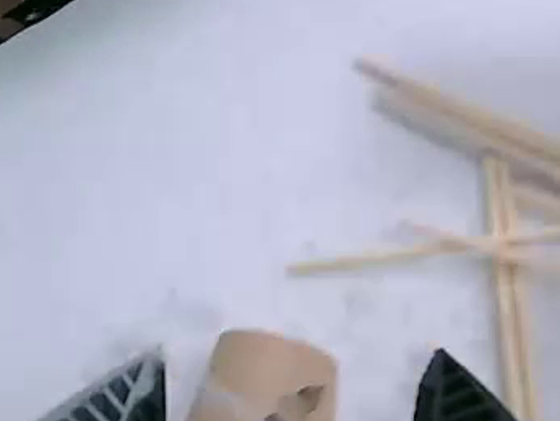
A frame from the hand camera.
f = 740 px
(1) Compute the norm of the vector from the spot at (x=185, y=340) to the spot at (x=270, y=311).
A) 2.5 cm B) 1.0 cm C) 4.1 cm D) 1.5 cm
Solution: C
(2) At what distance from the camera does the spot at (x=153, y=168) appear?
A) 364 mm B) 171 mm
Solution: A
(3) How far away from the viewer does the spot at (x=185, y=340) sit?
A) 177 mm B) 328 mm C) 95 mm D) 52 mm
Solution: B
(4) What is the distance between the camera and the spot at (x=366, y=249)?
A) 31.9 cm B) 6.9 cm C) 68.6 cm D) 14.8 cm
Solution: A
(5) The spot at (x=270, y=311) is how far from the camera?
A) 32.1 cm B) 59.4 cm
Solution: A
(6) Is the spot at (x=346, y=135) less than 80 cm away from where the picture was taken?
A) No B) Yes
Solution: B
